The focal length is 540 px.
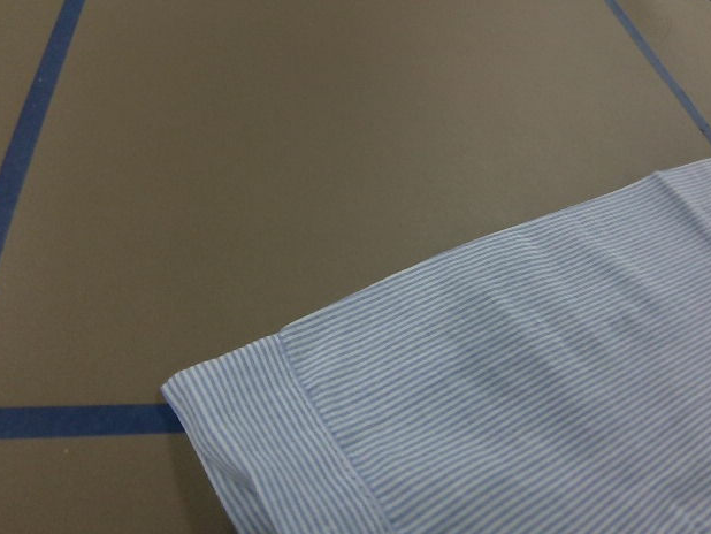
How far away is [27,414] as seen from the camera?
0.164 metres

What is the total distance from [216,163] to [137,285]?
0.072m

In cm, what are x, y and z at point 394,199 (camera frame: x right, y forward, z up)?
(1.8, 25.5, 3.2)

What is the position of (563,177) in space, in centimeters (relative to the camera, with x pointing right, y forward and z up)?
(11.4, 29.4, 4.9)

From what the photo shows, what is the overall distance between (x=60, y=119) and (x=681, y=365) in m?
0.295

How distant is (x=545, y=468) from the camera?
18.8cm

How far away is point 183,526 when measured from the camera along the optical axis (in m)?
0.156

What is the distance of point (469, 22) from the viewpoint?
37.6cm

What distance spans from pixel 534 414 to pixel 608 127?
21.7cm

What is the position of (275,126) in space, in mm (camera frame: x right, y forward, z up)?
(-40, 267, 70)

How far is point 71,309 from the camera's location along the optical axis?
18.8 cm

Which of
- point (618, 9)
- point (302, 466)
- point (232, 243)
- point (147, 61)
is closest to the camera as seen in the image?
point (302, 466)

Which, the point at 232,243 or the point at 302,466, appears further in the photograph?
the point at 232,243

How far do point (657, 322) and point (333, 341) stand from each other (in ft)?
0.503

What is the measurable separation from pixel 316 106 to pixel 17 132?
0.455 feet

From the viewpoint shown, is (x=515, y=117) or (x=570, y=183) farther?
(x=515, y=117)

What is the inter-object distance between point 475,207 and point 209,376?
153 millimetres

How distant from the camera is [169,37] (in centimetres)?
29.0

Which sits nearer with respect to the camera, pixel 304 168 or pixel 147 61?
pixel 304 168

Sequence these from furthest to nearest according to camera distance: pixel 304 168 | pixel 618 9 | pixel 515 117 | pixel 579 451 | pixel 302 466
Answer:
pixel 618 9
pixel 515 117
pixel 304 168
pixel 579 451
pixel 302 466

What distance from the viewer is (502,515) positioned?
6.83 inches

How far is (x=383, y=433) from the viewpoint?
18.1cm

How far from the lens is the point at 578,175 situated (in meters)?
0.299
